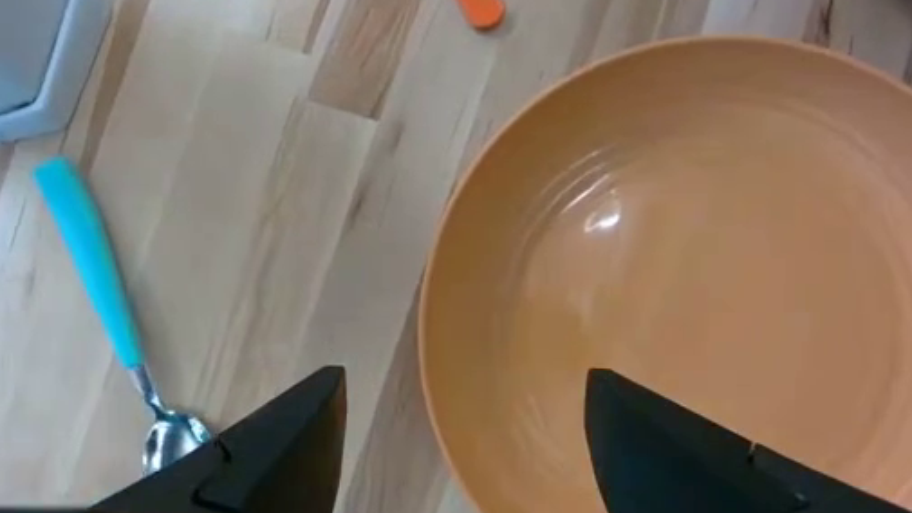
<question>What up/down adjustment of the end effector, in its own frame, centers it on the spoon at (179, 434) (mm)?</question>
<answer>down: 105 mm</answer>
<question>If we only count the gripper's forward direction, how far is the teal handle at (71, 203) from the fingertips (mm)?</question>
<answer>189 mm</answer>
<question>If the end effector should aim straight at the teal handle at (71, 203), what in-plane move is needed (mm)?</question>
<answer>left: 186 mm, up: 1 mm</answer>
<question>Teleop check — nudging the hand 300 mm forward, would it still be short of the spoon at (179, 434)?</question>
<answer>no</answer>
<question>Does the spoon at (179, 434) lie left or right of the jaws?</question>
<answer>left</answer>
